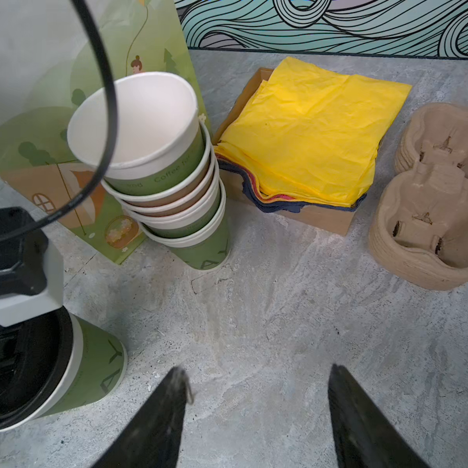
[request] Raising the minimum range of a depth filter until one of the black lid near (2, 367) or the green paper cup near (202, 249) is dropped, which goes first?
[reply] The black lid.
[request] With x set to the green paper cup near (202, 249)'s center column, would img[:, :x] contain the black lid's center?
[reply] Yes.
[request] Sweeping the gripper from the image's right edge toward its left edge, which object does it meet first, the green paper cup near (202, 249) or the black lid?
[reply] The green paper cup.
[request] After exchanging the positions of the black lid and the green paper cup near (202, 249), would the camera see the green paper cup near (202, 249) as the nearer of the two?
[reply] Yes.
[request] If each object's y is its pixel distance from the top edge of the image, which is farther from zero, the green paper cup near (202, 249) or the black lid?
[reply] The black lid.
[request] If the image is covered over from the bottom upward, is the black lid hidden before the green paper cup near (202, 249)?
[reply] Yes.
